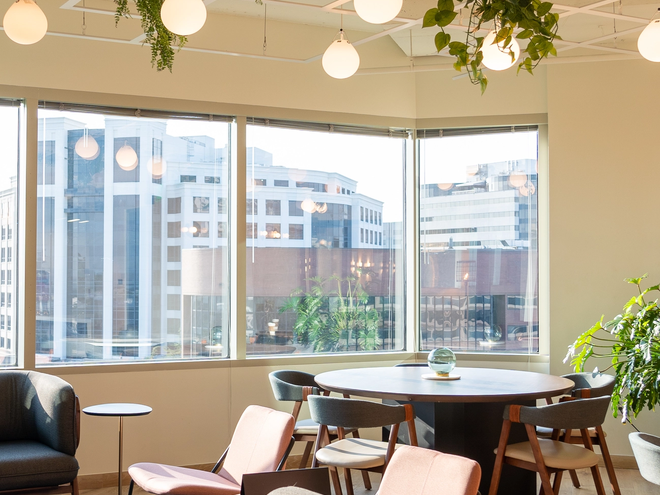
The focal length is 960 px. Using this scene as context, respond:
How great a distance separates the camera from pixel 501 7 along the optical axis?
199 inches

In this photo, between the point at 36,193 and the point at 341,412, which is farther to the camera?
the point at 36,193

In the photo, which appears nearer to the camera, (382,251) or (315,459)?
(315,459)

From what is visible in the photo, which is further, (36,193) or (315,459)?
(36,193)

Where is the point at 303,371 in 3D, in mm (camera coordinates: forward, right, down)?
(7739, -224, 998)

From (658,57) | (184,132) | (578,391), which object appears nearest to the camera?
(658,57)

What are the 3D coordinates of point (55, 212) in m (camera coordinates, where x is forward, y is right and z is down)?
(6.97, -2.04, -0.26)

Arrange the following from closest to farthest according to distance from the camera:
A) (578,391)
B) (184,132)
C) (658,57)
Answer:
(658,57) < (578,391) < (184,132)

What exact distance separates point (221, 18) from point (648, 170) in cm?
364

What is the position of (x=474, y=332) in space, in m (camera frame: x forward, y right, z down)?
(8.42, 1.22, 0.73)

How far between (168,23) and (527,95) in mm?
4451

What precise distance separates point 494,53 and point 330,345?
380cm

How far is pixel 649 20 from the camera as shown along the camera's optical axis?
7.68m

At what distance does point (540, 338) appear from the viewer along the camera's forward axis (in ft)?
27.2

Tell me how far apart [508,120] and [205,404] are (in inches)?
138

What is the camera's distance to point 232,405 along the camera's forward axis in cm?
753

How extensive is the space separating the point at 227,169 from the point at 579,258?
9.69ft

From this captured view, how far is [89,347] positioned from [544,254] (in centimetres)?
384

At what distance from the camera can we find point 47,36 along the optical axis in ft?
22.3

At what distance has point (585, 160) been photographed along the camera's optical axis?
8.04m

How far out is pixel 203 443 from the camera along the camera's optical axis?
24.3ft

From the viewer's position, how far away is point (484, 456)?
6182 millimetres

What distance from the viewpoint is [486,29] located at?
7182 mm
